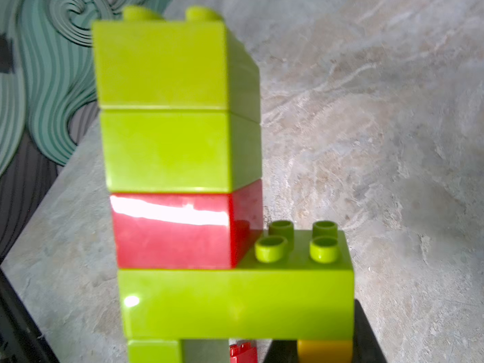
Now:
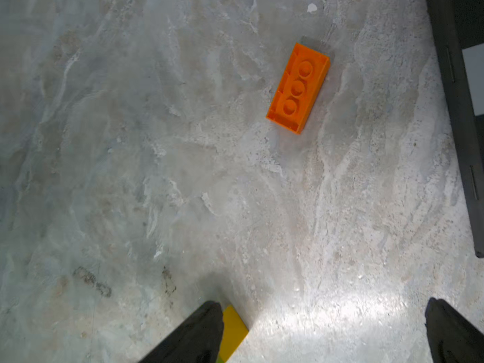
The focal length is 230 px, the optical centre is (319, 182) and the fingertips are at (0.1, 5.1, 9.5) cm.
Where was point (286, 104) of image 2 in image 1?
out of view
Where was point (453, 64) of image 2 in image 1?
out of view
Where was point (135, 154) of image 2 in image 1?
[377, 159]
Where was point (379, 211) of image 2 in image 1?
out of view
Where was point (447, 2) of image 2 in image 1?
out of view
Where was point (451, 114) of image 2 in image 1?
out of view
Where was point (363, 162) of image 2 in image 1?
out of view
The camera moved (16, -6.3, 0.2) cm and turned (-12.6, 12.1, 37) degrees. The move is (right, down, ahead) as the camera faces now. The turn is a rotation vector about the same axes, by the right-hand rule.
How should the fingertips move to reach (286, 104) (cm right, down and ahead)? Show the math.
Same point in image 1: out of view, so can't triangulate
Estimated depth ≈ 19.3 cm
Right of the camera ≈ -2.8 cm
Down from the camera ≈ -6.1 cm
From the fingertips = (right, down, depth) − fingertips = (-2.8, -6.1, 19.3) − (0.1, 5.1, 9.5) = (-2.9, -11.2, 9.8) cm
Between the fingers? no
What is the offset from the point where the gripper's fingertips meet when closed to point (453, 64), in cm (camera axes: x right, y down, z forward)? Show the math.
Same point in image 1: out of view, so can't triangulate
Estimated depth ≈ 15.9 cm
Right of the camera ≈ 9.3 cm
Down from the camera ≈ -7.6 cm
From the fingertips = (right, down, depth) − fingertips = (9.3, -7.6, 15.9) − (0.1, 5.1, 9.5) = (9.2, -12.7, 6.4) cm
Between the fingers? no
